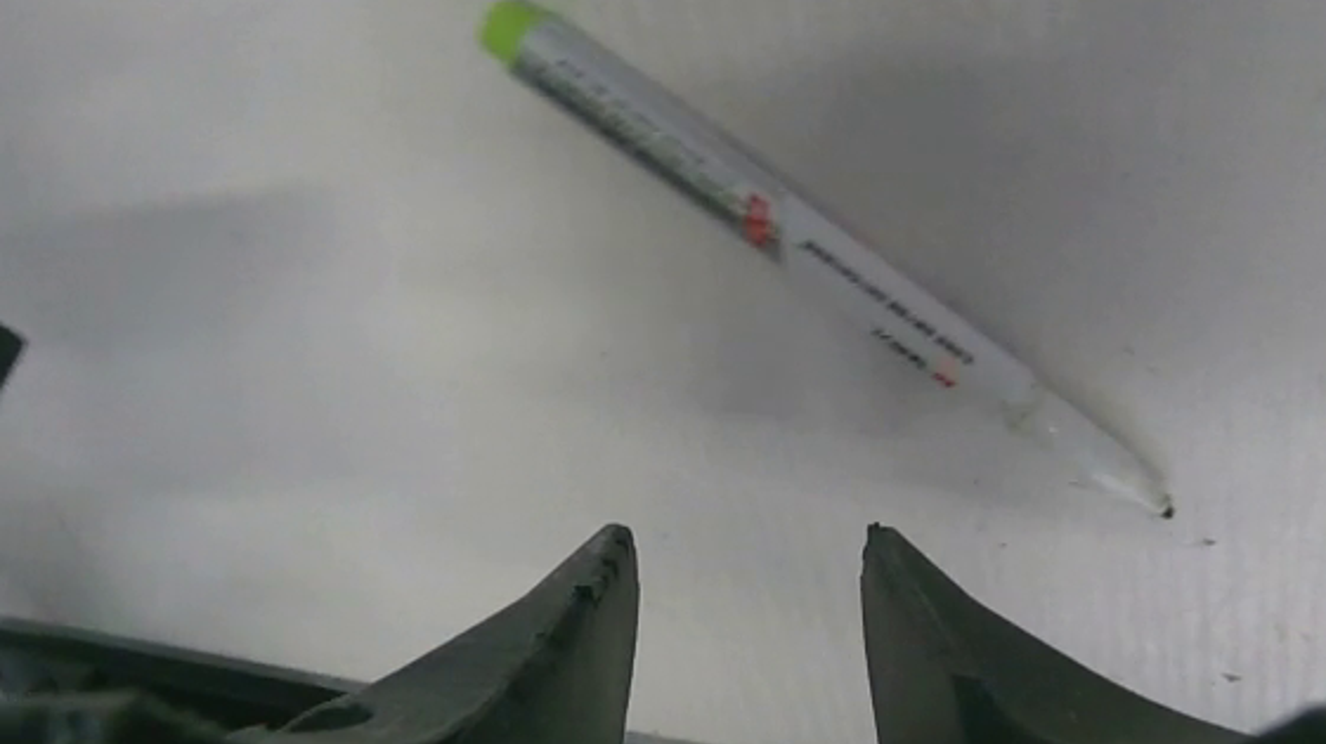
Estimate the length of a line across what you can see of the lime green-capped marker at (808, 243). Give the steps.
Actual span ≈ 13.4 cm
Edges: (493, 11), (1170, 510)
Apparent span = √((1170 − 493)² + (510 − 11)²) = 841 px
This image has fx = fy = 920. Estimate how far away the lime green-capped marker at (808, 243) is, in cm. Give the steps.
Depth = focal length × actual span / apparent span = 920 × 13.4 / 841 = 14.7 cm
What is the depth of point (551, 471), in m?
0.196
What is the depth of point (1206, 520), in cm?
14.5
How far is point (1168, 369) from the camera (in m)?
0.135
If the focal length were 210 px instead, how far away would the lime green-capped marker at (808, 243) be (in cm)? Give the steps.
Depth = focal length × actual span / apparent span = 210 × 13.4 / 841 = 3.3 cm
